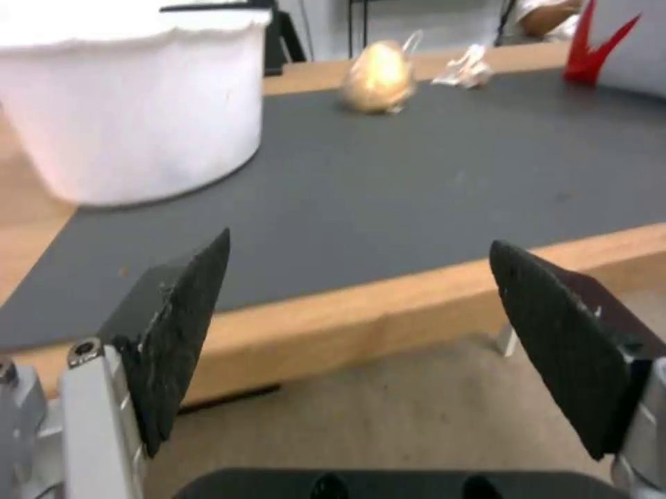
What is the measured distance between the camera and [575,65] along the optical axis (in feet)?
1.46

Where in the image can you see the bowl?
(131, 96)

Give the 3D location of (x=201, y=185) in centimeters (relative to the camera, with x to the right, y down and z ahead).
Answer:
(-10.8, -4.1, 27.8)

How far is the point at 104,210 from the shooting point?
26.3cm

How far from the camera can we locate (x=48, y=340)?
167 mm

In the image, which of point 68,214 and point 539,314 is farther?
point 68,214

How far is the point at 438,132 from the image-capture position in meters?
0.36

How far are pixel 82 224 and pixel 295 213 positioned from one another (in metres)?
0.16

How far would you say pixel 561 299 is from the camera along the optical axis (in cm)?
8.8

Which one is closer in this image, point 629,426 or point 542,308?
point 629,426

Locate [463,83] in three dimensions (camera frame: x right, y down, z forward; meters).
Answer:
(0.183, -0.176, 0.471)

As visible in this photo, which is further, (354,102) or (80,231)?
(354,102)

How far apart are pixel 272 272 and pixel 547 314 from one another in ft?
0.47

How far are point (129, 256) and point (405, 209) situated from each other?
0.19 m

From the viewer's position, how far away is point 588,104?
0.40 meters

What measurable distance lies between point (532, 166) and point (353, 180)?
15.4cm

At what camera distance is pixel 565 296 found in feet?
0.28

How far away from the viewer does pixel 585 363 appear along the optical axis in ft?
0.26
